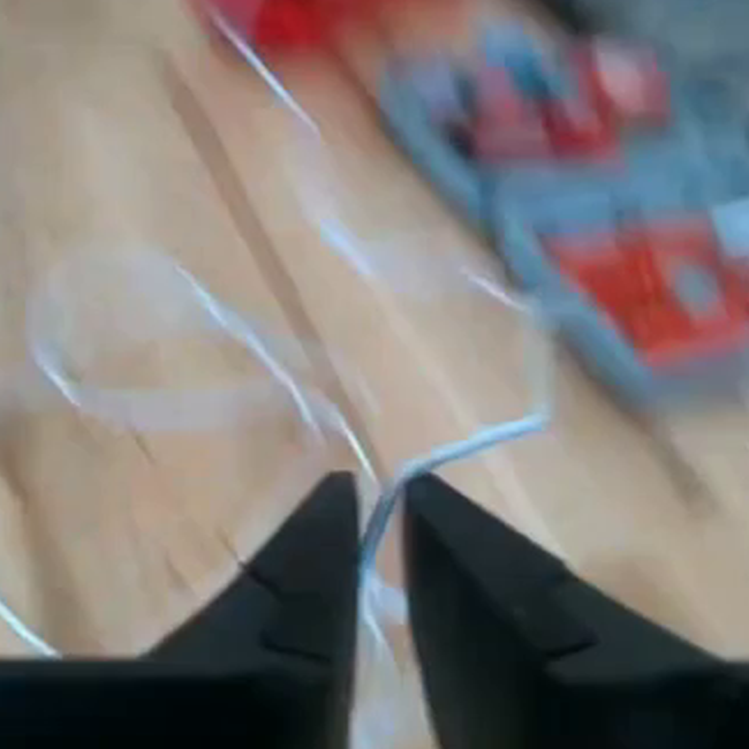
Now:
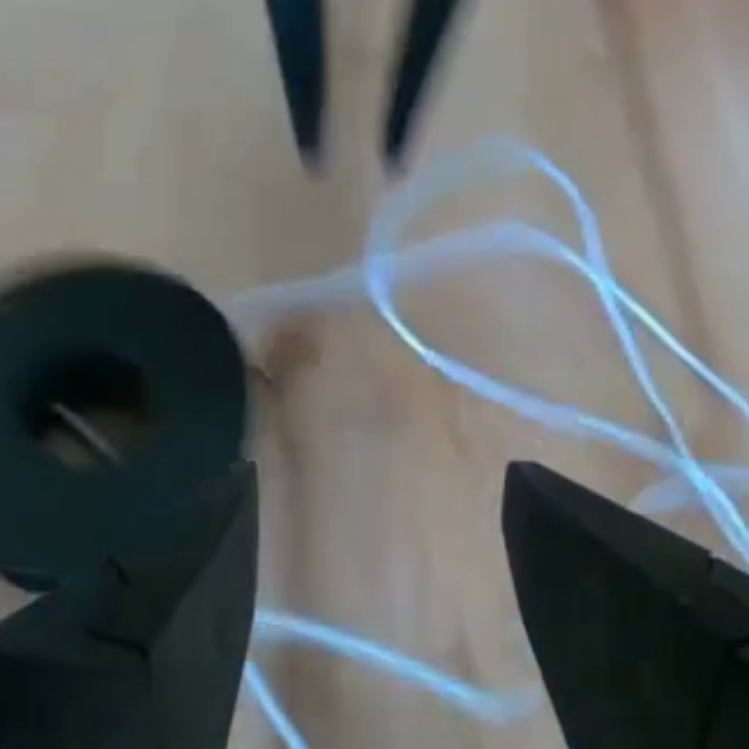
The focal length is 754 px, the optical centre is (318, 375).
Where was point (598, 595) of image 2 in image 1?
on the gripper
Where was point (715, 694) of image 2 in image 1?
on the gripper
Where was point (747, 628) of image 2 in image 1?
on the gripper
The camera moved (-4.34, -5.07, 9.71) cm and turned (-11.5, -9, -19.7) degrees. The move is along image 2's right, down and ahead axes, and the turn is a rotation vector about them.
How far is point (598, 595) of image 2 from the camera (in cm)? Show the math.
Same point in image 1: it moves with the camera, so can't triangulate
Depth ≈ 7.8 cm
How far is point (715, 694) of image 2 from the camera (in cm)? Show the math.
Same point in image 1: it moves with the camera, so can't triangulate
Depth ≈ 6.0 cm
